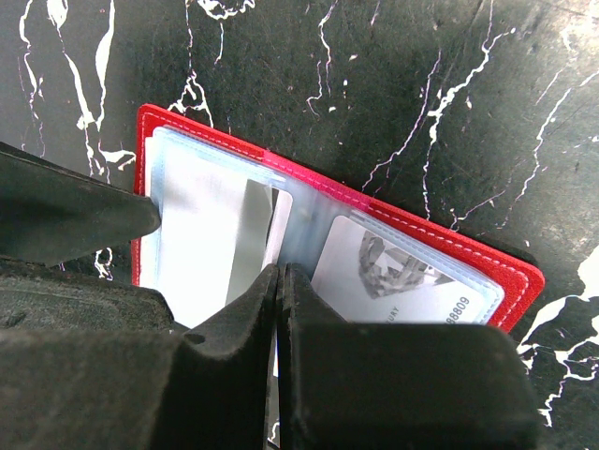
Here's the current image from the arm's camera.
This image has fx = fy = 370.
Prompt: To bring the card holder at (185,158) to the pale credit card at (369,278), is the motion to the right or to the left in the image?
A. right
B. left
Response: A. right

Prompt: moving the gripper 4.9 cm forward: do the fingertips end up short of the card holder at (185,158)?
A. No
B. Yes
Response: A. No

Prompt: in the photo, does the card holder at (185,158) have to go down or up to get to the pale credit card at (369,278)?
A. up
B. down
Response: B. down

